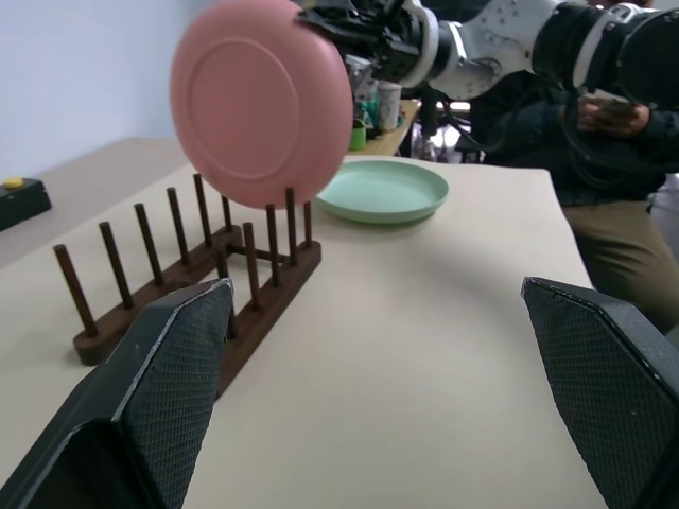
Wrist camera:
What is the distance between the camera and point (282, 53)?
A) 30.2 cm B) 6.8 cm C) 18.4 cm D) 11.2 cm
A) 30.2 cm
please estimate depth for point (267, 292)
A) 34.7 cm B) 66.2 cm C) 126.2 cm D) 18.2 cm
A) 34.7 cm
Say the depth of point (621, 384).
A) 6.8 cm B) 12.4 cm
A) 6.8 cm
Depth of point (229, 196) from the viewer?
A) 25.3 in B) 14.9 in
B) 14.9 in
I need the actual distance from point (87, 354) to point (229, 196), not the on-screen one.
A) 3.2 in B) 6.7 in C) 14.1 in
B) 6.7 in
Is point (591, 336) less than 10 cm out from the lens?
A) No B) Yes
B) Yes
